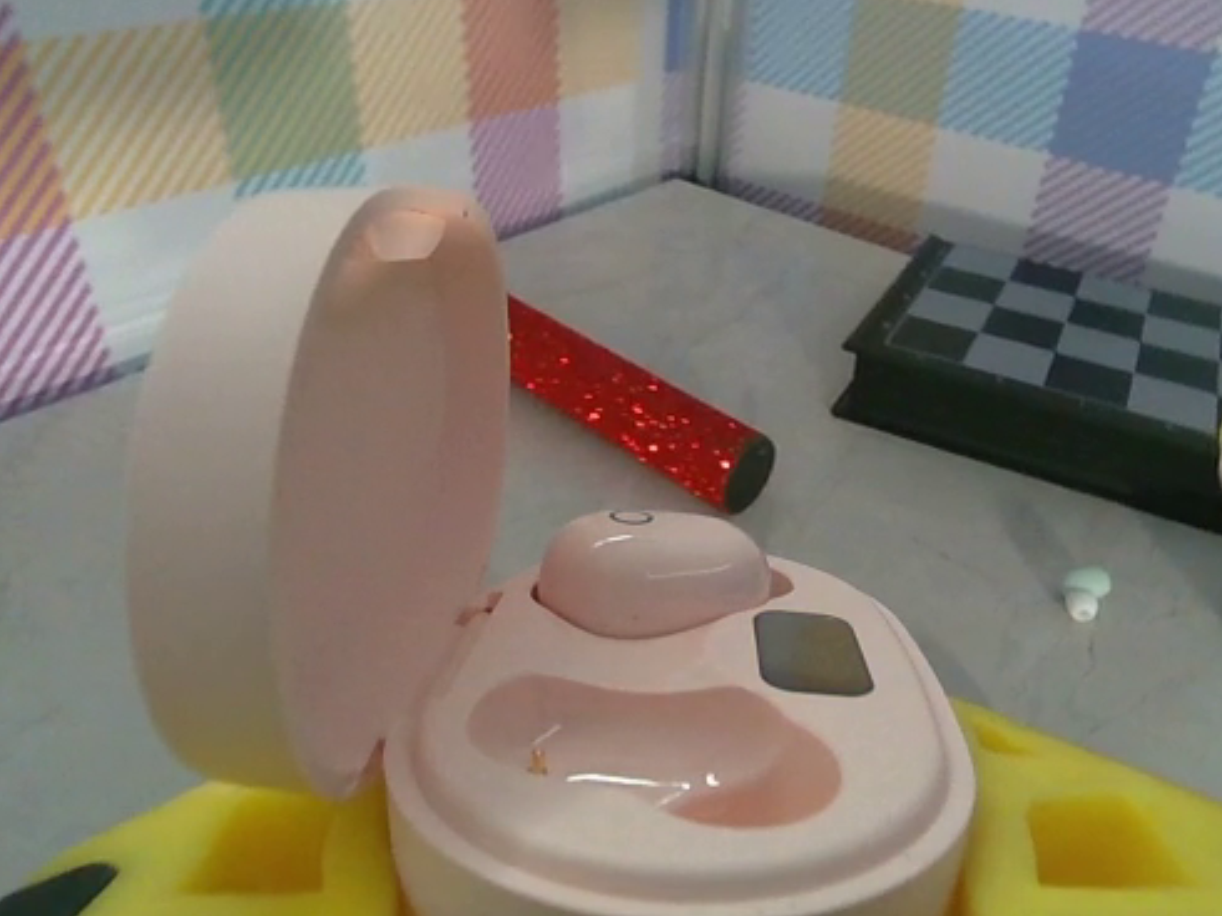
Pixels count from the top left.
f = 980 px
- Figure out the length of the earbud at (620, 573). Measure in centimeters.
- 2.1 centimeters
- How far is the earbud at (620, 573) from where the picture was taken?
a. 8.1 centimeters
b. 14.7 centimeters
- a. 8.1 centimeters
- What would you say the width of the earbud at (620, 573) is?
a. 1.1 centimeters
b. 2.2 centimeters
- a. 1.1 centimeters
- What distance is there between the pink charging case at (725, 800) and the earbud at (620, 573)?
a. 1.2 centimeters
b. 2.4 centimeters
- b. 2.4 centimeters
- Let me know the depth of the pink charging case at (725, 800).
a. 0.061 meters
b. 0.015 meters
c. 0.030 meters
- a. 0.061 meters
